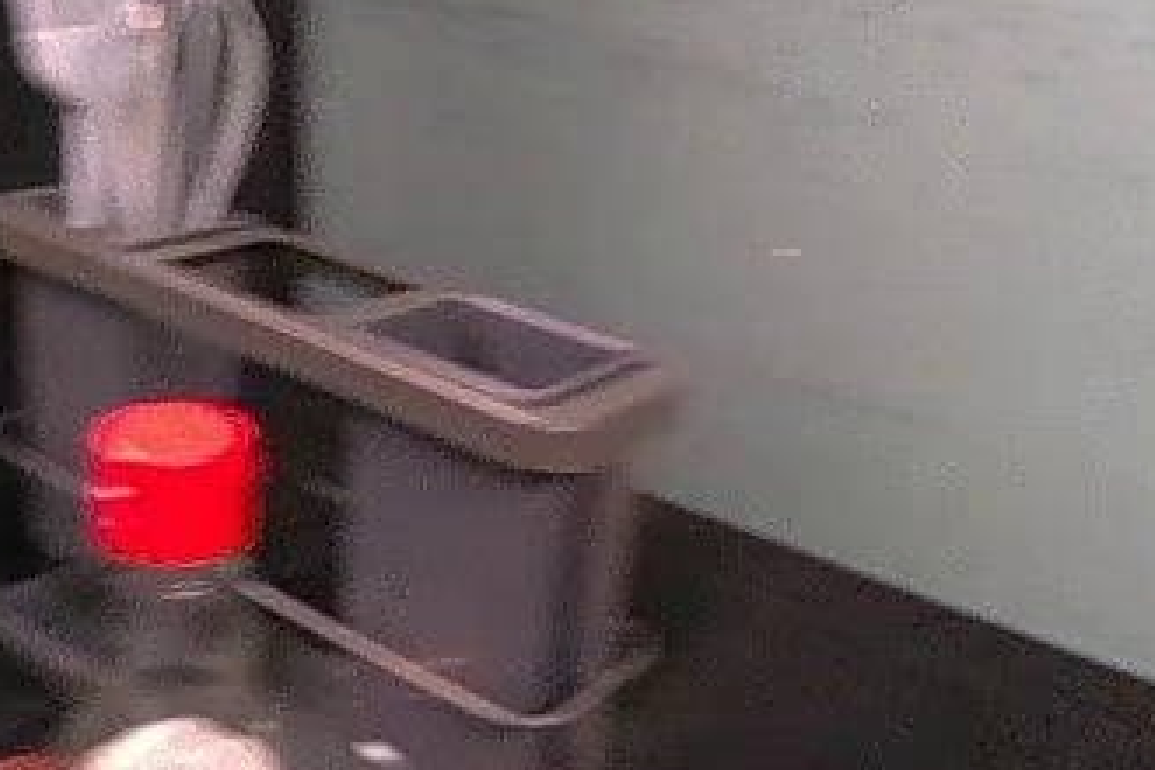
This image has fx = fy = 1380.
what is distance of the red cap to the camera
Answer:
10.0 inches
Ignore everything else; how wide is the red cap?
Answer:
1.3 inches
